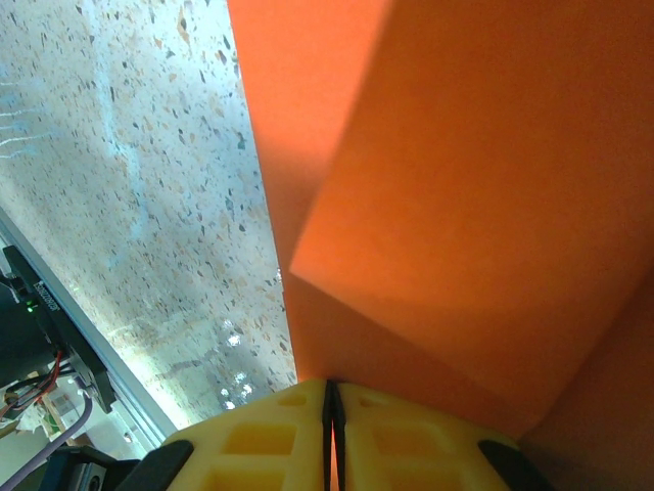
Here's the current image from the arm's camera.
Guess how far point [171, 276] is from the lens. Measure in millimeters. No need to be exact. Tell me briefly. Close to 139 millimetres.
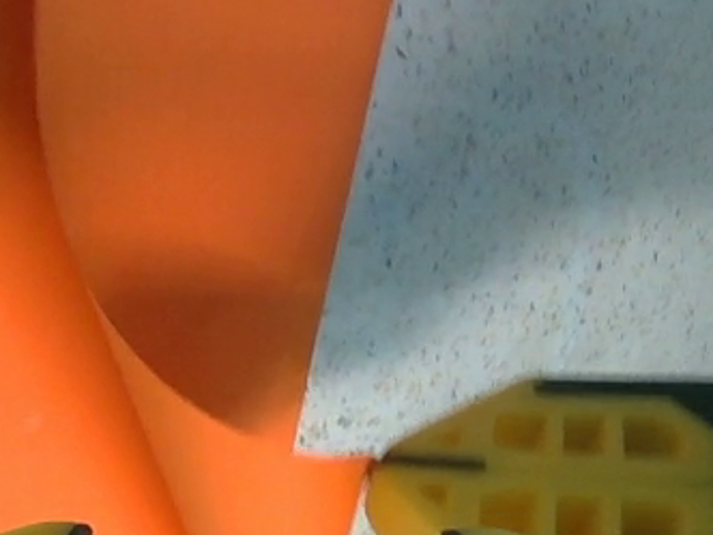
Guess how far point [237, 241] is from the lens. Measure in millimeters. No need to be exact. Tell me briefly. Close to 183 millimetres.
